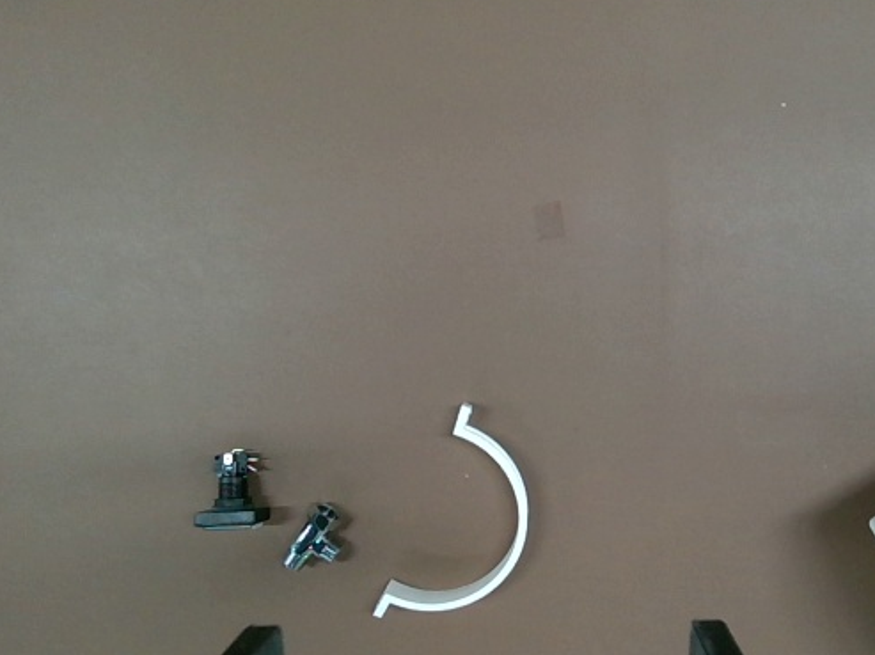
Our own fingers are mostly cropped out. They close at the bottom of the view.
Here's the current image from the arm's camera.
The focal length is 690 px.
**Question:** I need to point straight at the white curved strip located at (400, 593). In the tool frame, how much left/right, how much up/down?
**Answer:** 104 mm to the left; 156 mm down

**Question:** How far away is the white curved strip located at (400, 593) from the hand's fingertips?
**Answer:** about 447 mm

